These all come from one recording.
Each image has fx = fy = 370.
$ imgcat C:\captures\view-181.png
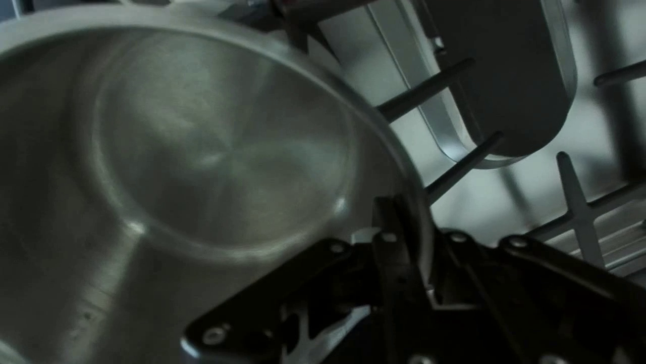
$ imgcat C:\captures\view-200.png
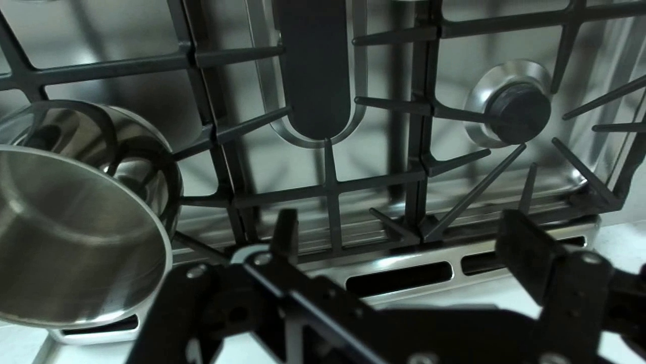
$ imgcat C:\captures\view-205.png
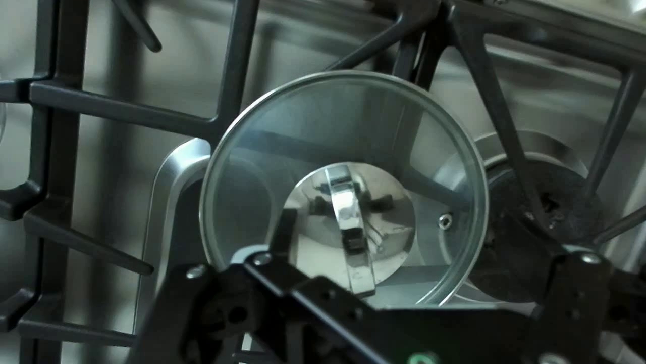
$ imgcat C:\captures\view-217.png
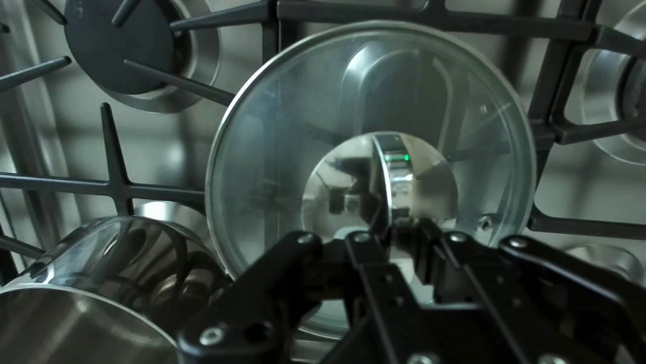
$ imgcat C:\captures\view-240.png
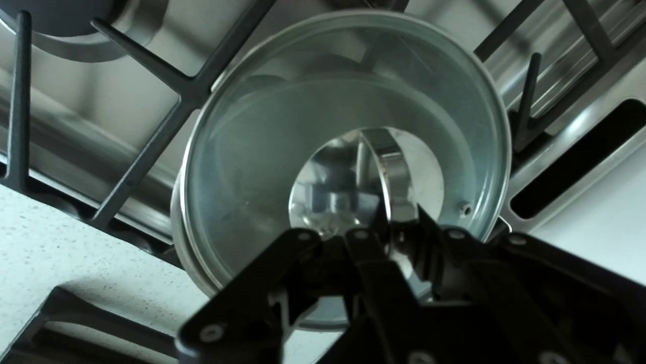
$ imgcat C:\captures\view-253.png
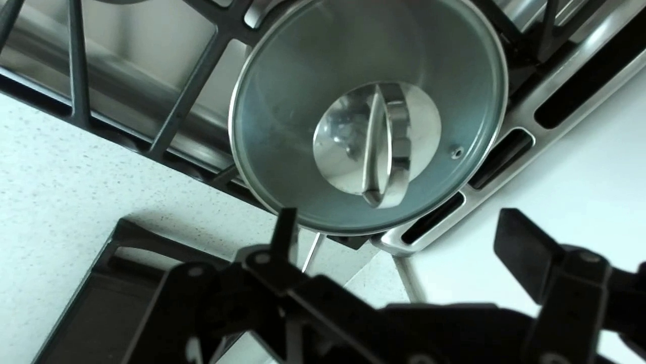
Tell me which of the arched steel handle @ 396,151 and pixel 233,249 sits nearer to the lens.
arched steel handle @ 396,151
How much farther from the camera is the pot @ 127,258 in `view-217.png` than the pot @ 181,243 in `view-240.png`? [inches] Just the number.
3.2
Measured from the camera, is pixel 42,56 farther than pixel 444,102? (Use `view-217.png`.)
Yes
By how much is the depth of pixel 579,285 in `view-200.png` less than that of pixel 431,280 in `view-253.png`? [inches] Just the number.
13.9
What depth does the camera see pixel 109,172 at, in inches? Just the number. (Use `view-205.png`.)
11.6
